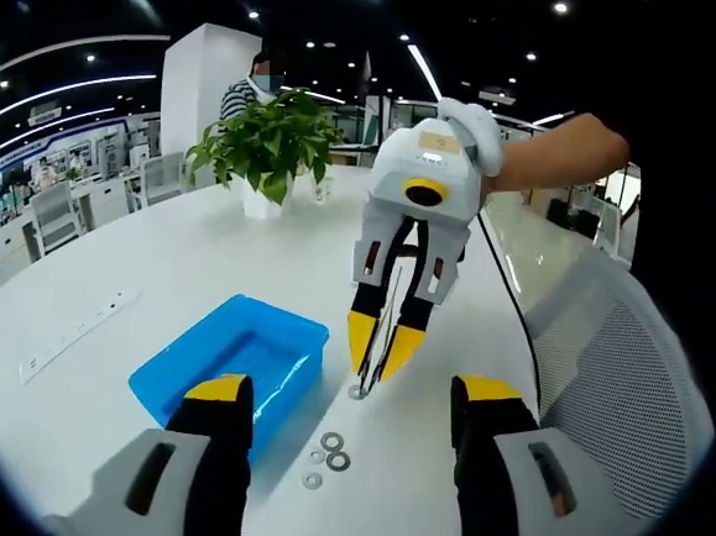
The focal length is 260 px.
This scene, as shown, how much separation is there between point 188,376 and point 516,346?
0.397 metres

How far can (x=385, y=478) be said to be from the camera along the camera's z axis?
158mm

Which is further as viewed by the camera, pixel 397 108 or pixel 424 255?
pixel 397 108

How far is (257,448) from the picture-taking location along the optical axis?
16.0cm

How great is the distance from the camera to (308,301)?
363 mm

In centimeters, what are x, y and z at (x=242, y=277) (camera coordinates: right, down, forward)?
(-19.0, 1.6, 40.3)

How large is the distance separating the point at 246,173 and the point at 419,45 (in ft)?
14.153

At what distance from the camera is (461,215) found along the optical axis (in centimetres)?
16.3

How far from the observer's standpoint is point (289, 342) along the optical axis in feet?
0.876

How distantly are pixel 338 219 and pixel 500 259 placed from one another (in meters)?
0.428

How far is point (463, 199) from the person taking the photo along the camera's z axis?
0.146 metres

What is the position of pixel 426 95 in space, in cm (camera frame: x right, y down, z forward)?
(159.6, -394.0, 489.7)

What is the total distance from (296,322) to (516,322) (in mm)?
320

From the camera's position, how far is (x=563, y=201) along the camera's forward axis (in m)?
3.751

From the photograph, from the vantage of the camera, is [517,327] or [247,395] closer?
[247,395]

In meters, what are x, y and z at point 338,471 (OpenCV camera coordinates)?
(-0.014, 0.163, 0.162)

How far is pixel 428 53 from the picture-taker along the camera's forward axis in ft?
10.477

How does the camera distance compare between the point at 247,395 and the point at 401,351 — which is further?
the point at 401,351

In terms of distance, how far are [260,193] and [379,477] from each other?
0.652 m

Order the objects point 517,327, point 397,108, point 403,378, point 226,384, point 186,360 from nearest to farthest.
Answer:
1. point 226,384
2. point 186,360
3. point 403,378
4. point 517,327
5. point 397,108

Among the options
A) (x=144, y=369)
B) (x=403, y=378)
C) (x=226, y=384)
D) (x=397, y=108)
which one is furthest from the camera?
(x=397, y=108)

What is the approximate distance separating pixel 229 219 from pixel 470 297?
62.4 centimetres

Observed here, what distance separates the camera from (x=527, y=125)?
453.5 cm
